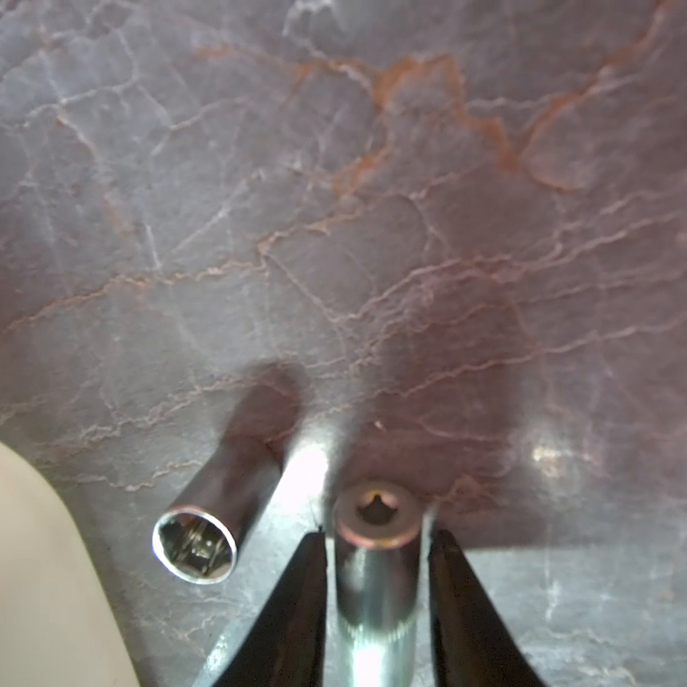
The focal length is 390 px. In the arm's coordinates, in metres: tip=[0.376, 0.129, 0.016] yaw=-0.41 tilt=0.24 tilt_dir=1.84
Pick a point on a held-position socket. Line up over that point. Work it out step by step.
Held-position socket: at (376, 596)
Going straight down, the gripper lands at: (374, 558)
Offset right in the image ≈ 0.003 m
Offset up in the image ≈ 0.003 m
Image right, in the arm's axes = (cos(yaw), sin(yaw)) = (cos(-0.41), sin(-0.41)) = (0.917, -0.399)
Image up, in the arm's axes = (-sin(yaw), cos(yaw)) = (0.399, 0.917)
Move = offset right × image right + offset up × image up = 0.003 × (0.917, -0.399) + 0.003 × (0.399, 0.917) = (0.004, 0.002) m
Target = tip + move = (0.376, 0.129) + (0.004, 0.002) = (0.380, 0.131) m
Distance to move = √(0.004² + 0.002²) = 0.004 m
Lined up already (within 0.02 m)? 0.004 < 0.02, so yes
